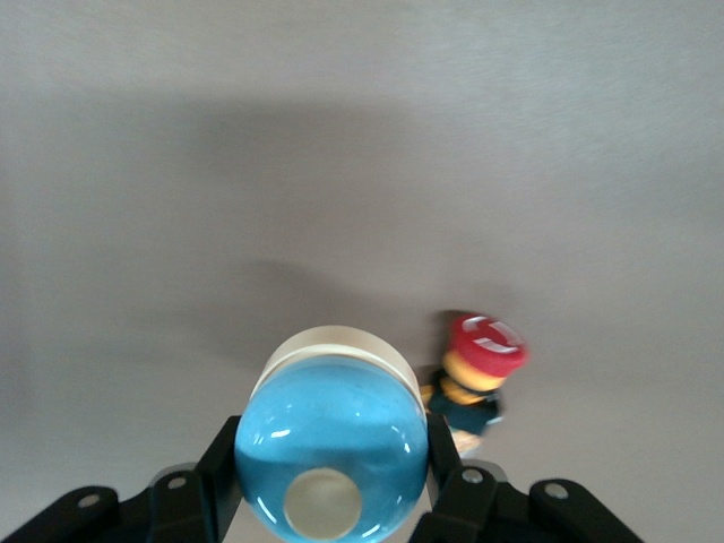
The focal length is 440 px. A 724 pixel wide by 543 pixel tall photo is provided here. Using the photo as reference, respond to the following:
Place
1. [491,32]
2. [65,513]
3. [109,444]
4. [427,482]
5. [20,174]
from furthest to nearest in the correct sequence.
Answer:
[109,444]
[20,174]
[491,32]
[427,482]
[65,513]

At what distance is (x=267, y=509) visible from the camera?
4.67 inches

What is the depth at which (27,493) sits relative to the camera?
300 mm

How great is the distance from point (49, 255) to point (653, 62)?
12.19 inches

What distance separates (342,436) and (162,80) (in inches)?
7.11

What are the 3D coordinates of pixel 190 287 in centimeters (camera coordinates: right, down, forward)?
(-9.4, 0.8, 23.7)

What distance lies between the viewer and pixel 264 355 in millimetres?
249

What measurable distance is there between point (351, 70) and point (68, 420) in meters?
0.271

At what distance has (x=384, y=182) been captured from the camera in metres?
0.211

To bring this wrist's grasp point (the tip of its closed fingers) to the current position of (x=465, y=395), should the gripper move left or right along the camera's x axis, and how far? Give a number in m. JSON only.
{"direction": "right", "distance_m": 0.061}

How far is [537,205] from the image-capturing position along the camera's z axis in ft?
0.691

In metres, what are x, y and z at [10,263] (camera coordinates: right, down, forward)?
(-0.195, -0.006, 0.238)

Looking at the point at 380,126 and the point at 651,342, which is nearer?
the point at 380,126

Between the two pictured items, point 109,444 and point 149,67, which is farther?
point 109,444

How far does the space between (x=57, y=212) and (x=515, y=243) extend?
0.236 meters

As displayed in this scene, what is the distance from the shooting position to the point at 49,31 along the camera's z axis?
0.196 meters

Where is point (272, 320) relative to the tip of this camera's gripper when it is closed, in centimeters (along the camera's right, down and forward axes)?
(-4.0, -3.4, 7.7)

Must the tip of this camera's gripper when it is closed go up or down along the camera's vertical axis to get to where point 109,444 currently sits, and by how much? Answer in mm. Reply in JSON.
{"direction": "down", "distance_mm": 50}

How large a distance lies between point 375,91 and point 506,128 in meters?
0.062

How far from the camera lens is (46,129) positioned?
0.212m

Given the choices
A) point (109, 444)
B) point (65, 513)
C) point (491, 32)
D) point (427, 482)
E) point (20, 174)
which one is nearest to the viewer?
point (65, 513)

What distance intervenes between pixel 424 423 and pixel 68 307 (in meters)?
0.220

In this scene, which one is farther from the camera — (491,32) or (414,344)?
(414,344)

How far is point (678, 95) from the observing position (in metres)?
0.190

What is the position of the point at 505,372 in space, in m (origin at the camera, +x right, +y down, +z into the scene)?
(0.066, 0.047, 0.206)

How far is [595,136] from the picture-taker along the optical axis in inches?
7.79

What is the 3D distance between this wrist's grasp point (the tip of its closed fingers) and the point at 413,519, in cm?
16.5
